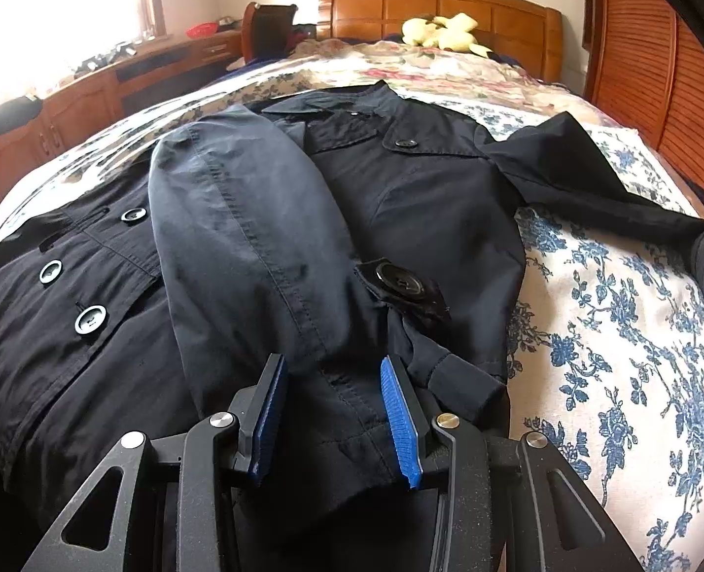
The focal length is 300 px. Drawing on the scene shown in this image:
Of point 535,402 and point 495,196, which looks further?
point 495,196

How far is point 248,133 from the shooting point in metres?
0.31

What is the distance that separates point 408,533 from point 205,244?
6.68 inches

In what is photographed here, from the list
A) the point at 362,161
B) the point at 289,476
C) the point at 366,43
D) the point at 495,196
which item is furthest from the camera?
the point at 366,43

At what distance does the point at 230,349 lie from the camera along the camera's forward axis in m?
0.12

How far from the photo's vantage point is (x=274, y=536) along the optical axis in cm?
7.3

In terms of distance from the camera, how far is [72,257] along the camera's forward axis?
166 millimetres

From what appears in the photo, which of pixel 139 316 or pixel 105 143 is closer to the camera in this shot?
pixel 139 316

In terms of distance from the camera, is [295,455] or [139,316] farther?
[139,316]

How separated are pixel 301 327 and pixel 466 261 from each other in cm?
9.6

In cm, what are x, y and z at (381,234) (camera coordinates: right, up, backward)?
(1.8, 3.1, -17.9)

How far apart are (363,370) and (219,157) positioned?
0.870 ft

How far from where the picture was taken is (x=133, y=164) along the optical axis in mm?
293

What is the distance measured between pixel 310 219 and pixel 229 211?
64 mm

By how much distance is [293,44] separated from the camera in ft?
4.03

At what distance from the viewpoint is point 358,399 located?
0.11 metres

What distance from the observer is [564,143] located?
0.21m

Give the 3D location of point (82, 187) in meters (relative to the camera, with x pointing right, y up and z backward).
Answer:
(-0.431, 0.162, -0.324)

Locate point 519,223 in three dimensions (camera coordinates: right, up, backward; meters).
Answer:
(0.140, 0.052, -0.222)

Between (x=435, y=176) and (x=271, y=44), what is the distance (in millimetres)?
1474

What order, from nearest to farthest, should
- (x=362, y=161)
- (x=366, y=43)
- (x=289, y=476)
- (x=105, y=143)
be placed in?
(x=289, y=476)
(x=362, y=161)
(x=105, y=143)
(x=366, y=43)

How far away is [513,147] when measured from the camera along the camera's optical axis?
0.23m

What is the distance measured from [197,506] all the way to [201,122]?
17.52 inches
